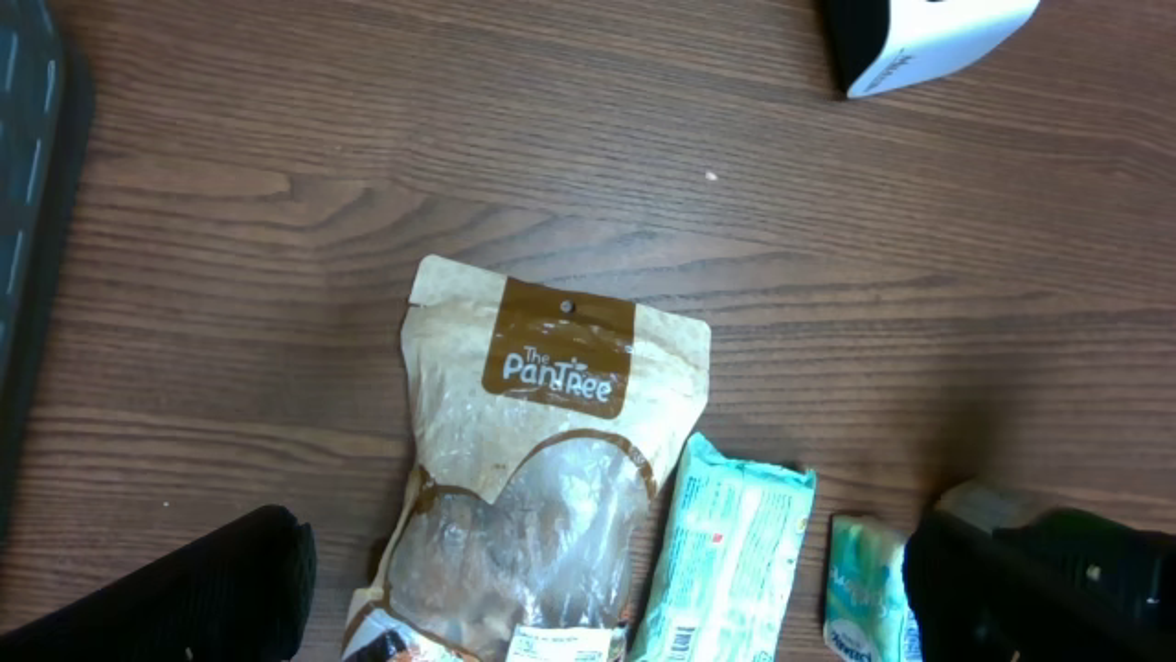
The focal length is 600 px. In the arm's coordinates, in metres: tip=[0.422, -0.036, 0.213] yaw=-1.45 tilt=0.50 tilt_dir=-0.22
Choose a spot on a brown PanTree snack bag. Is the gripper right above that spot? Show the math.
Brown PanTree snack bag: at (557, 376)
Going straight down, the gripper lands at: (513, 408)
Error right in the image ≈ 0.021 m
Error up in the image ≈ 0.015 m
Image right, in the arm's axes = (cos(yaw), sin(yaw)) = (cos(-1.45), sin(-1.45)) = (0.121, -0.993)
Image up, in the arm's axes = (-sin(yaw), cos(yaw)) = (0.993, 0.121)
Move = error right × image right + error up × image up = 0.021 × (0.121, -0.993) + 0.015 × (0.993, 0.121) = (0.017, -0.019) m
Target = tip + move = (0.422, -0.036) + (0.017, -0.019) = (0.439, -0.055) m
Length of the move = √(0.017² + (-0.019)²) = 0.025 m
Lined up (within 0.02 m)? 0.025 ≥ 0.02, so no
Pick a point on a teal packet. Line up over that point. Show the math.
Teal packet: at (741, 508)
Going straight down, the gripper lands at: (513, 408)
Error right in the image ≈ 0.117 m
Error up in the image ≈ -0.052 m
Image right, in the arm's axes = (cos(yaw), sin(yaw)) = (cos(-1.45), sin(-1.45)) = (0.121, -0.993)
Image up, in the arm's axes = (-sin(yaw), cos(yaw)) = (0.993, 0.121)
Move = error right × image right + error up × image up = 0.117 × (0.121, -0.993) + (-0.052) × (0.993, 0.121) = (-0.037, -0.122) m
Target = tip + move = (0.422, -0.036) + (-0.037, -0.122) = (0.385, -0.158) m
Length of the move = √((-0.037)² + (-0.122)²) = 0.127 m
Lined up before the move (within 0.02 m)? 0.127 ≥ 0.02, so no
